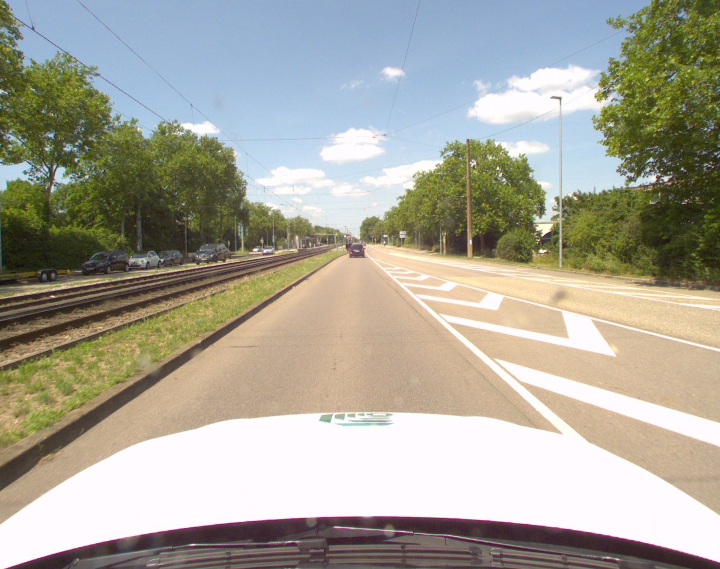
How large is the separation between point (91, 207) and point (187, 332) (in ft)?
155

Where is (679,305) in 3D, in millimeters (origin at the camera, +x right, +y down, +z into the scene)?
(7993, 494, 11643)

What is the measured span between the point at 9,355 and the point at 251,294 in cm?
689

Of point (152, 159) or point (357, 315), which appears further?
point (152, 159)

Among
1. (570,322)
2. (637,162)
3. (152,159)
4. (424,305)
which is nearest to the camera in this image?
(570,322)

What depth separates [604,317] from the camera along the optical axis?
965 cm

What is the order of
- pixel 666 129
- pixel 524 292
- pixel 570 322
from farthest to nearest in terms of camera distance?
1. pixel 666 129
2. pixel 524 292
3. pixel 570 322

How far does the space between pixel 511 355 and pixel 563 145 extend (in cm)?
2421

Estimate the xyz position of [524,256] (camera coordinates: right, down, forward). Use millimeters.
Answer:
(13087, -2268, 36528)

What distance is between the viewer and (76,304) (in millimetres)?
12051

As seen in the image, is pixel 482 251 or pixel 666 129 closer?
pixel 666 129

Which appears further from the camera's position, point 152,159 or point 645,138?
point 152,159

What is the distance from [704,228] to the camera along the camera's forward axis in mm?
16662

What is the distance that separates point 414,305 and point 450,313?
1454 millimetres

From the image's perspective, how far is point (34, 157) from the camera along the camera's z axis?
33.2 metres

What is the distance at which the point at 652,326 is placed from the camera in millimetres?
8545

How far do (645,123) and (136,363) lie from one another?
668 inches

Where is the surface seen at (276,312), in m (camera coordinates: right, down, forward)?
(-1.93, 0.60, 10.49)

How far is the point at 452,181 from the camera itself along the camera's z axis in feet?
181

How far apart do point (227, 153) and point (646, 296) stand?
211 feet

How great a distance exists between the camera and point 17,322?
9137 mm

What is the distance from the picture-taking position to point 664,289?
16.0 metres

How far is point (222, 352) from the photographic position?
261 inches
